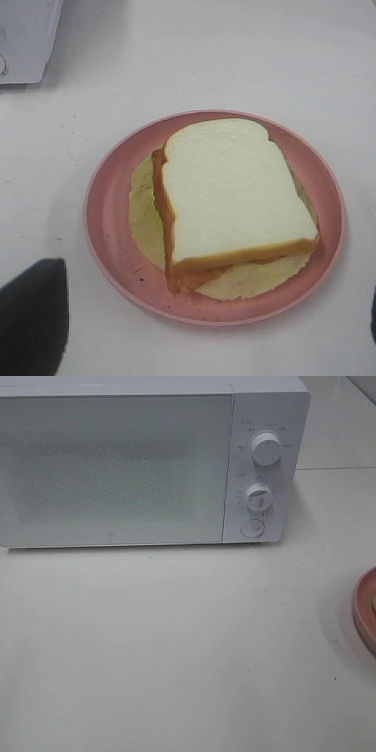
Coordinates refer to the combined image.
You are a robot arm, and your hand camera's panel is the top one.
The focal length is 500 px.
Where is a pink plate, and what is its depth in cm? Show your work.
Position in the image: (106, 233)
Opposite edges: (86, 218), (346, 218)
Size in the image = 346 - 86 = 260 px
Actual size: about 20.4 cm
Distance from the camera = focal length * actual size / size in the image = 500 * 20.4 / 260 = 39.2 cm
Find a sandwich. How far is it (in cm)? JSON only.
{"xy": [232, 197], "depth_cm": 37.4}
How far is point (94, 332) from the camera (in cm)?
35.8
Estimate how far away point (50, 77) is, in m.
0.540
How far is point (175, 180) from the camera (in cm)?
38.3
